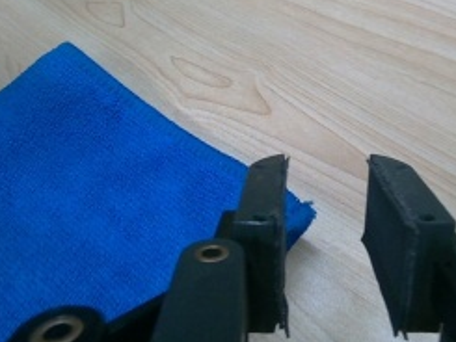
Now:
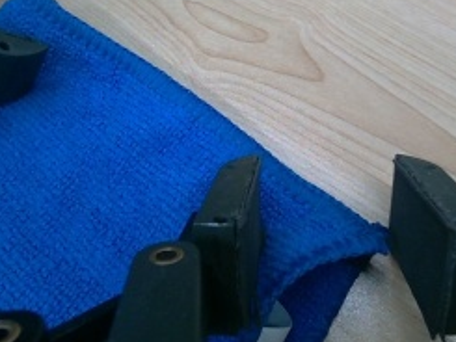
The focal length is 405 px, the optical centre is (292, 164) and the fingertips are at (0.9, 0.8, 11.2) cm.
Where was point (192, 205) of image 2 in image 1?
[181, 207]
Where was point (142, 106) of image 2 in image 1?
[140, 135]
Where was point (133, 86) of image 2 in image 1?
[131, 118]
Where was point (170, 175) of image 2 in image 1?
[164, 185]
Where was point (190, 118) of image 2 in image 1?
[175, 143]
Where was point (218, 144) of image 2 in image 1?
[197, 162]
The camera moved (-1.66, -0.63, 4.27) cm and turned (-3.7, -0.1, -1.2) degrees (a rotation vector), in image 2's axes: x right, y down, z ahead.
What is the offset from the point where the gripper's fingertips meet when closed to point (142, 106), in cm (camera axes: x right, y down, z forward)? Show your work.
Match in image 1: (140, 135)
Lens distortion: small
With the camera's turn undone = (140, 135) rotated by (3.7, 0.1, 1.2) degrees = (141, 105)
Disparity in x = 141 - 142 = -1 px, too small to triangulate
Depth by eye ≈ 10.8 cm
Right of the camera = (x - centre x) * depth / focal length = (142 - 292) * 10.8 / 405 = -4.0 cm
Down from the camera = (y - centre y) * depth / focal length = (106 - 164) * 10.8 / 405 = -1.5 cm
Offset = (right, down, depth) - fingertips = (-4.0, -1.5, 10.8) - (0.9, 0.8, 11.2) = (-4.9, -2.3, -0.4) cm
Between the fingers? no
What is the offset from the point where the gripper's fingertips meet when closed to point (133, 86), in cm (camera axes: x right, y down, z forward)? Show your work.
Match in image 1: (131, 118)
Lens distortion: small
With the camera's turn undone = (131, 118) rotated by (3.7, 0.1, 1.2) degrees = (132, 88)
Disparity in y = 88 - 86 = 2 px, too small to triangulate
Depth by eye ≈ 11.2 cm
Right of the camera = (x - centre x) * depth / focal length = (133 - 292) * 11.2 / 405 = -4.4 cm
Down from the camera = (y - centre y) * depth / focal length = (86 - 164) * 11.2 / 405 = -2.2 cm
Offset = (right, down, depth) - fingertips = (-4.4, -2.2, 11.2) - (0.9, 0.8, 11.2) = (-5.3, -3.0, 0.0) cm
Between the fingers? no
